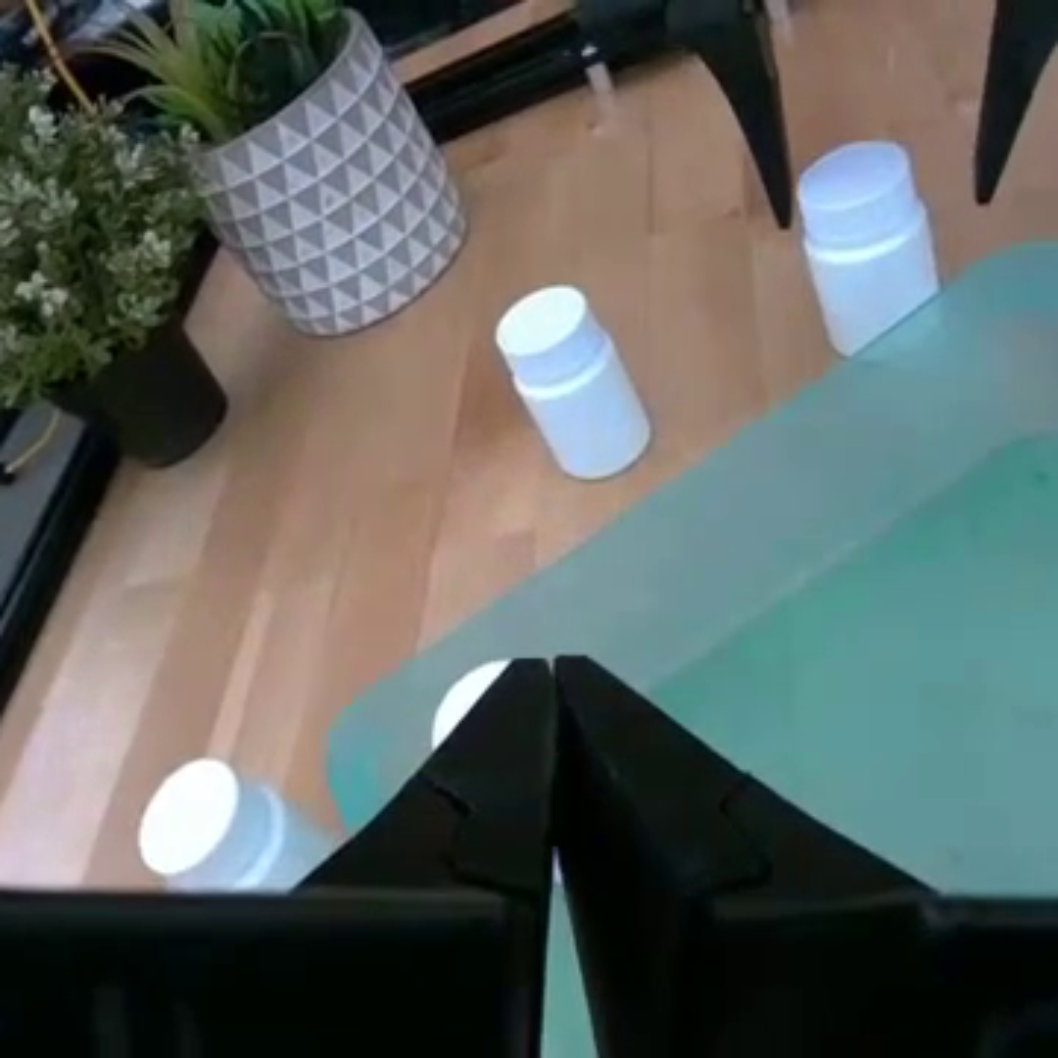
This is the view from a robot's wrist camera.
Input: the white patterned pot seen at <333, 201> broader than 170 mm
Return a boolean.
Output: False
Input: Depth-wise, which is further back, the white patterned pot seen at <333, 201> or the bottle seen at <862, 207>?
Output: The white patterned pot
